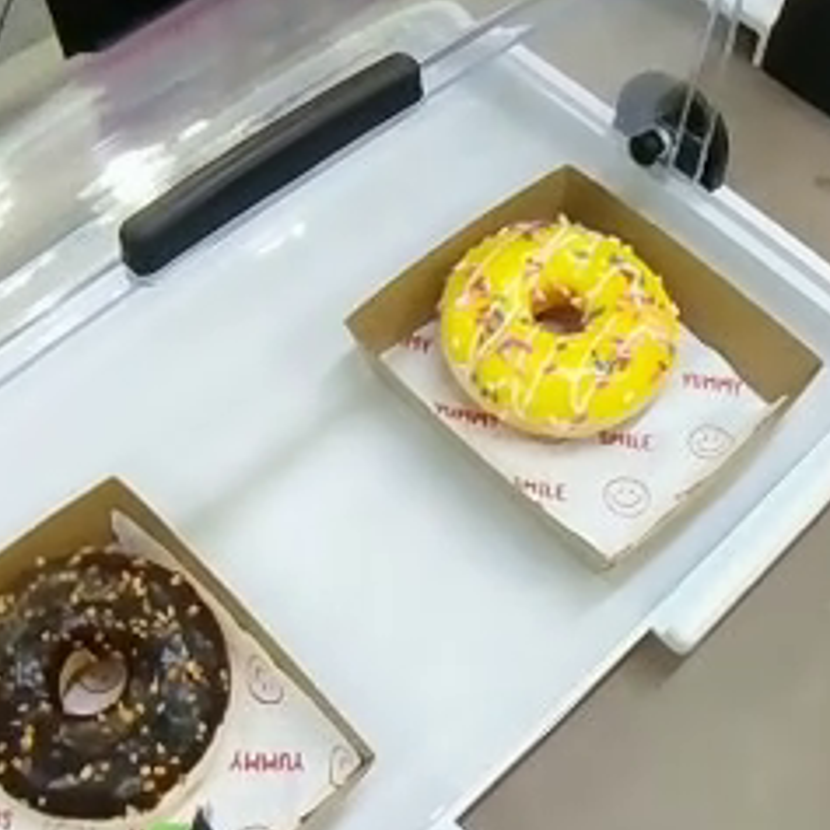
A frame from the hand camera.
Do you think the yellow donut located at (558, 330) or the chocolate donut located at (99, 607) is closer to the camera?
The chocolate donut.
The cardboard box located at (768, 365) width? A rough figure will do.
145 mm.
How far into the scene is the cardboard box located at (768, 365), counting from the camera? A rough figure will do.
509 mm.
Exceeds 210 mm in width: the yellow donut located at (558, 330)? Reply YES or NO.
NO.
